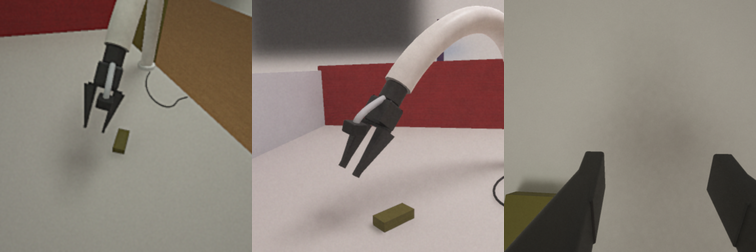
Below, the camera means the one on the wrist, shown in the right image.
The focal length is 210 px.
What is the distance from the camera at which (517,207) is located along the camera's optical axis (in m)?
0.154

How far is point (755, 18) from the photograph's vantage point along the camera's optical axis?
255 mm

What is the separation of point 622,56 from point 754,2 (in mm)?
185

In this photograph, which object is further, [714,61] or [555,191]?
[714,61]

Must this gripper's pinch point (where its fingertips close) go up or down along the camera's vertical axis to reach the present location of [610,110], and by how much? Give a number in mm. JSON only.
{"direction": "up", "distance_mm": 33}

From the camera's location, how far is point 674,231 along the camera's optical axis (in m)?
0.191

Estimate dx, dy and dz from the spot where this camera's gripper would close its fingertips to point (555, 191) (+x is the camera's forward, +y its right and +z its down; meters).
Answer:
(0.096, -0.074, 0.038)

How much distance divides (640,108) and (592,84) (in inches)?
2.04

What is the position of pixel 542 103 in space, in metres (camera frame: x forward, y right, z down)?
(0.193, -0.080, -0.021)

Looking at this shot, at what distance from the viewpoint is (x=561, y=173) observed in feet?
0.605

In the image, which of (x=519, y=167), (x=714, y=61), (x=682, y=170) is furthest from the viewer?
(x=714, y=61)

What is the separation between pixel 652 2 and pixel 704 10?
6.2 cm

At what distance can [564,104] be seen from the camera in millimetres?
196

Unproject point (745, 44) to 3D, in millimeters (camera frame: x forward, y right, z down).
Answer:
(245, 133, -94)

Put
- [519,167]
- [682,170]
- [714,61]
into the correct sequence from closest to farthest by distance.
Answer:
1. [519,167]
2. [682,170]
3. [714,61]

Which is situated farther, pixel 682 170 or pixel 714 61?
pixel 714 61

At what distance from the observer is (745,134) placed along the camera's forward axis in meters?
0.223

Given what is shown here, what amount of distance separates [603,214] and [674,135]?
0.321 feet

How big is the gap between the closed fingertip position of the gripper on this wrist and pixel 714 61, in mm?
192

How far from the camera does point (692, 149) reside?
8.25 inches

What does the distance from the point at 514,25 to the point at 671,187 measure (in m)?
0.214

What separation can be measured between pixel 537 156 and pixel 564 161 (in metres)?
0.023

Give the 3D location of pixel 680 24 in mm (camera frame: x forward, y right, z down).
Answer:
(235, 57, -113)

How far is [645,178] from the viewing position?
0.644ft

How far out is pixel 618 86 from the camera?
209 mm

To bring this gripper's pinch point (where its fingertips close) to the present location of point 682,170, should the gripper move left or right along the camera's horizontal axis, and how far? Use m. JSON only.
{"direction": "right", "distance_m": 0.040}

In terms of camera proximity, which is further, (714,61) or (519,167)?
(714,61)
